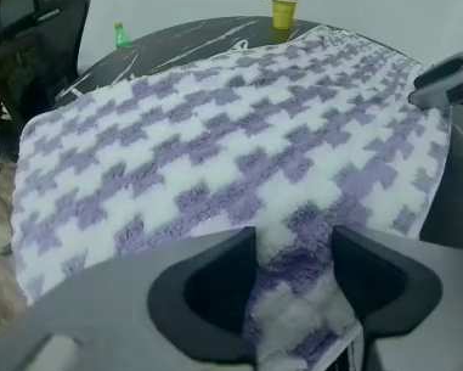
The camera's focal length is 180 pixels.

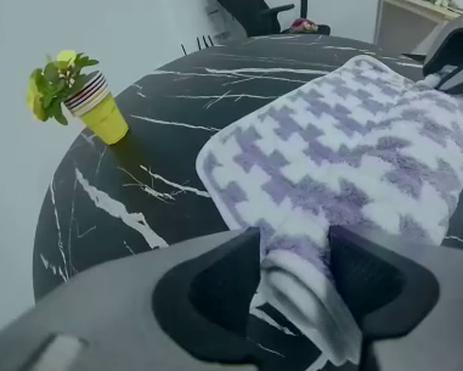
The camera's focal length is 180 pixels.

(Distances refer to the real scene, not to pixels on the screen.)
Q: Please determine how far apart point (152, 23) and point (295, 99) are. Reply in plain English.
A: The 3D distance between point (152, 23) and point (295, 99) comes to 108.2 centimeters.
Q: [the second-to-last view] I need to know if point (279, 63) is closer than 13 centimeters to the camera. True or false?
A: false
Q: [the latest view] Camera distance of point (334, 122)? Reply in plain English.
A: The distance between the lens and point (334, 122) is 17.9 centimeters.
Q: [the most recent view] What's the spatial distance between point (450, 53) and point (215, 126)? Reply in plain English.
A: A string stretched from point (450, 53) to point (215, 126) would measure 36.1 centimeters.
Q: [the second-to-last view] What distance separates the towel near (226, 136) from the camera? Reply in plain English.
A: The distance between the camera and the towel near (226, 136) comes out to 15.8 centimeters.
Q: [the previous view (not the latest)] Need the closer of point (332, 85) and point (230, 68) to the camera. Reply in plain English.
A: Weighing point (332, 85) against point (230, 68) for camera distance, the nearer is point (332, 85).
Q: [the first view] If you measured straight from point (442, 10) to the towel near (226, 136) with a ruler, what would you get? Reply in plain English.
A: Straight-line distance, point (442, 10) to the towel near (226, 136): 132.0 centimeters.
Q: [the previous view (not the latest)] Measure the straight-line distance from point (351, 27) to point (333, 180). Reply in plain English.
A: The 3D distance between point (351, 27) and point (333, 180) comes to 97.8 centimeters.
